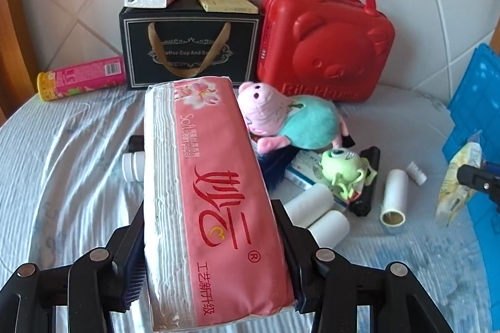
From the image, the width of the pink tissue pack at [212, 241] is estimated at 4.4 cm.
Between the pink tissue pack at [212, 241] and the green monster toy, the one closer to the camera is the pink tissue pack.
